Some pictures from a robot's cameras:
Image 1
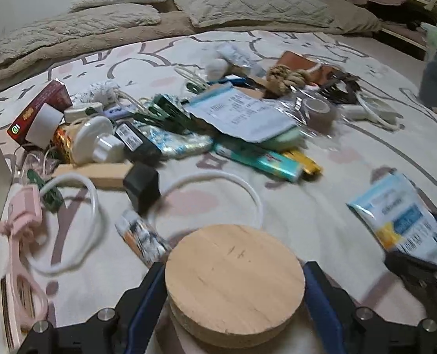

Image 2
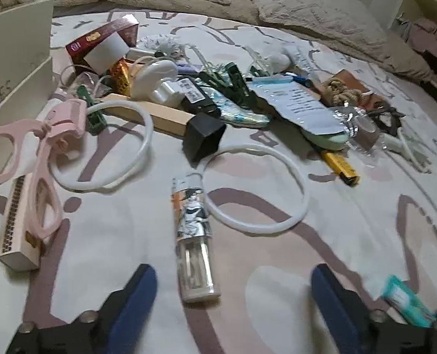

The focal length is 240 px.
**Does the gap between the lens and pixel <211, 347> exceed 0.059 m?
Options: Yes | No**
Yes

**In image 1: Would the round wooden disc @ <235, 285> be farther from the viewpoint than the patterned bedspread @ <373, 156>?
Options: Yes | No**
No

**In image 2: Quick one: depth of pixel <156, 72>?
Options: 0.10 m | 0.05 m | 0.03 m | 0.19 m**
0.19 m

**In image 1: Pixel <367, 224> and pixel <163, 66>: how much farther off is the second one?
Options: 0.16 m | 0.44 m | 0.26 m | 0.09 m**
0.26 m

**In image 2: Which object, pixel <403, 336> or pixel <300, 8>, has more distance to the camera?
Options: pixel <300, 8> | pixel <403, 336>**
pixel <300, 8>

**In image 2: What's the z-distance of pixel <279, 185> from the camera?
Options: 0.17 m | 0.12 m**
0.17 m

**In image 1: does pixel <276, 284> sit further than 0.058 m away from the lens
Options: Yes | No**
Yes

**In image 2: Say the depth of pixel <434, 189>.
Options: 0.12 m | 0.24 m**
0.24 m

